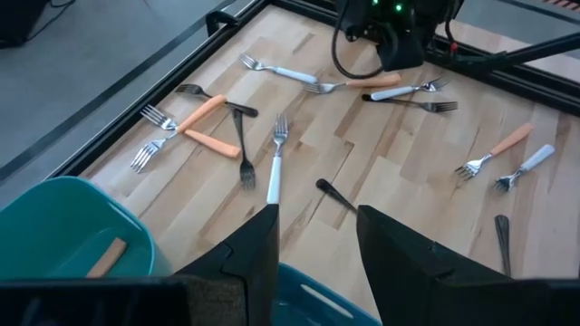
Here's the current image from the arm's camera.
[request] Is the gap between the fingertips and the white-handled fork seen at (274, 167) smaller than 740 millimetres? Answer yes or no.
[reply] Yes
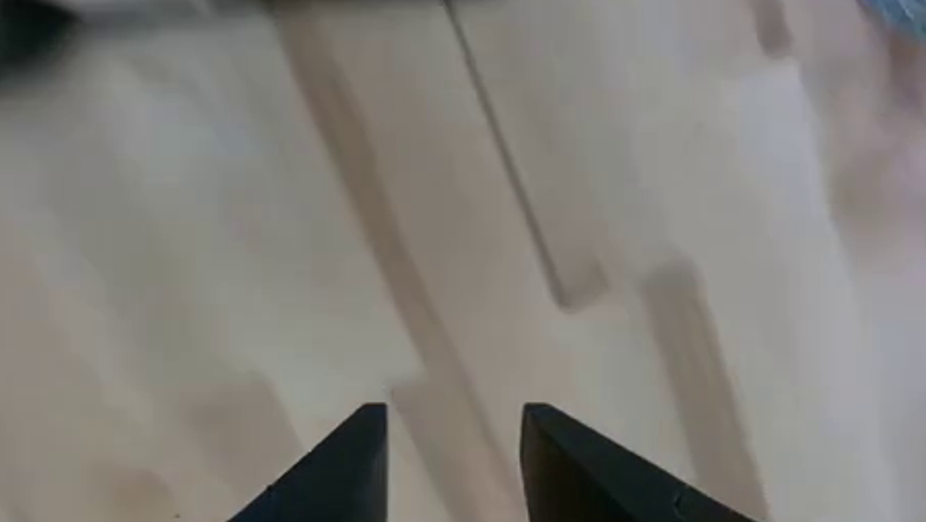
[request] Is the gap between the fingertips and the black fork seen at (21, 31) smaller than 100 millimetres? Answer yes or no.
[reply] No
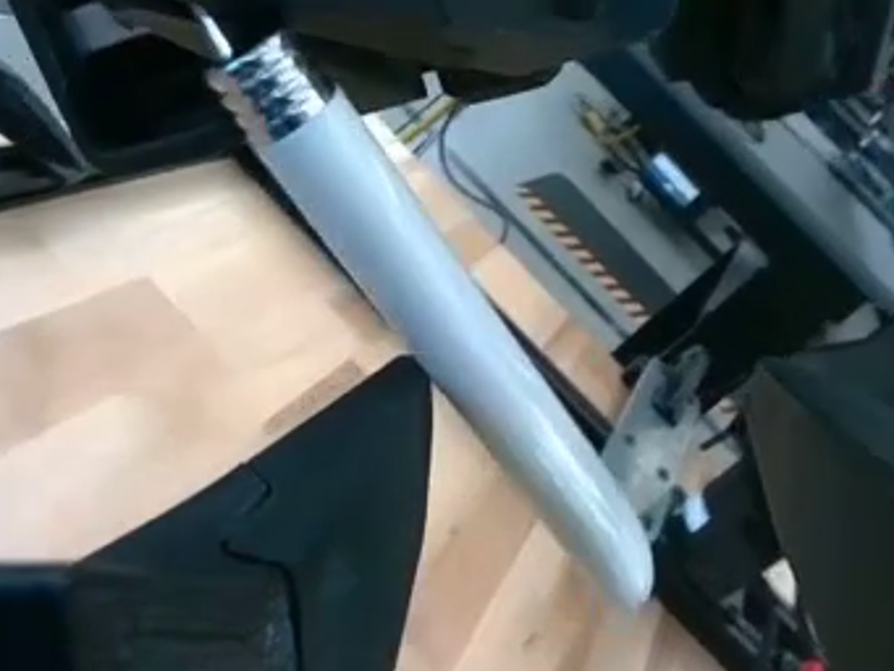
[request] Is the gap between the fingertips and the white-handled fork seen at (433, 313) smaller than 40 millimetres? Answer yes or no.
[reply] Yes
